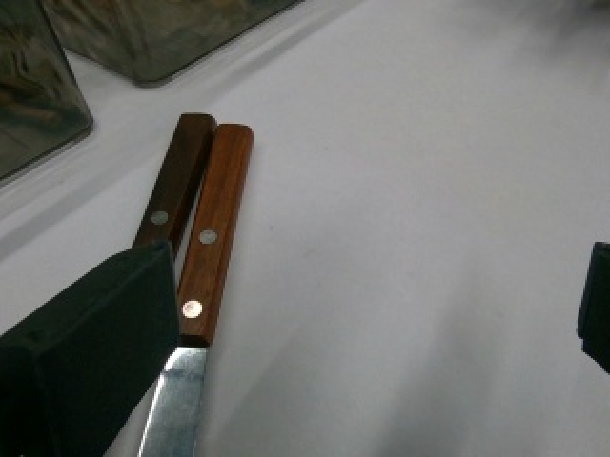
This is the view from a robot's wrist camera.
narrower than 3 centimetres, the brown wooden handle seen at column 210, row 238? yes
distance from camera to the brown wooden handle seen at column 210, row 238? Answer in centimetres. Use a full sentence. Measured from the camera, the brown wooden handle seen at column 210, row 238 is 14 centimetres away.
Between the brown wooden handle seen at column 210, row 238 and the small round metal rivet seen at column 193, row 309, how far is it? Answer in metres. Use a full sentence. The segment joining the small round metal rivet seen at column 193, row 309 and the brown wooden handle seen at column 210, row 238 has a length of 0.03 metres.
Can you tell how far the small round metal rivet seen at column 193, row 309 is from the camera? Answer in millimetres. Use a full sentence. The z-distance from the camera to the small round metal rivet seen at column 193, row 309 is 128 millimetres.
